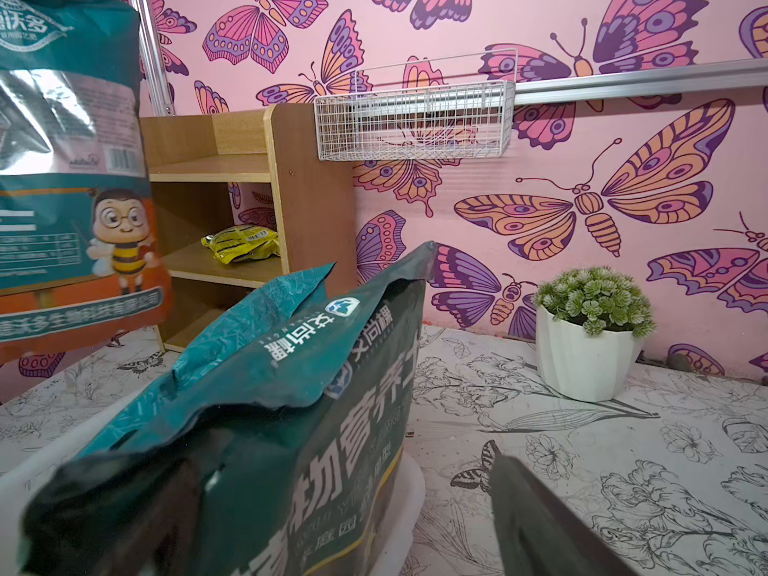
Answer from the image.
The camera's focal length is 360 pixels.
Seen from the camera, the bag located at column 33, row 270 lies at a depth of 9.2 in.
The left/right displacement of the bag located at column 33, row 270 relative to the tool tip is 8.0 in to the left.
